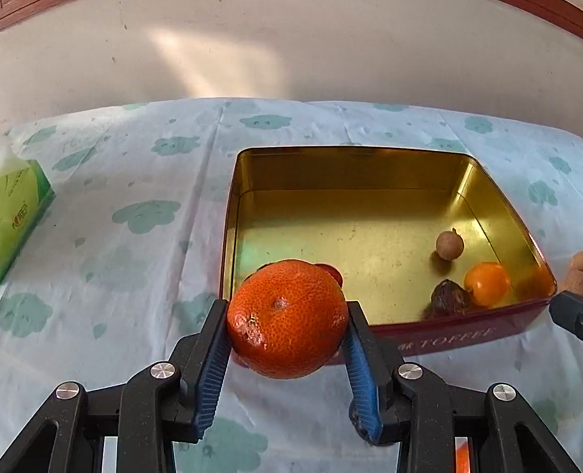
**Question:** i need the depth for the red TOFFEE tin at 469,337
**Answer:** It's 19.0 centimeters away.

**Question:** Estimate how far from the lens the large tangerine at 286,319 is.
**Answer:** 9.6 centimeters or so.

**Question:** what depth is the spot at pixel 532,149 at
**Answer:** 41.6 centimeters.

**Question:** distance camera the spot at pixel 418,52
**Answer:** About 50.2 centimeters from the camera.

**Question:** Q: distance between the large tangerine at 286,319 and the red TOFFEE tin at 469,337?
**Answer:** Roughly 15.9 centimeters in a straight line.

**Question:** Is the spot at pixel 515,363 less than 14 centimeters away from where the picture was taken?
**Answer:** nope

